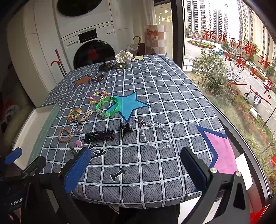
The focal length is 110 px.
The spot at pixel (130, 32) appears at a camera distance of 0.99 m.
Of the spot at pixel (119, 110) and the spot at pixel (176, 36), the camera is closer to the spot at pixel (119, 110).
Between the spot at pixel (118, 105) and the spot at pixel (59, 78), the one that comes first in depth is the spot at pixel (118, 105).
The spot at pixel (209, 133) lies at roughly 0.22 m from the camera.
The spot at pixel (195, 93) is at a depth of 0.32 m.
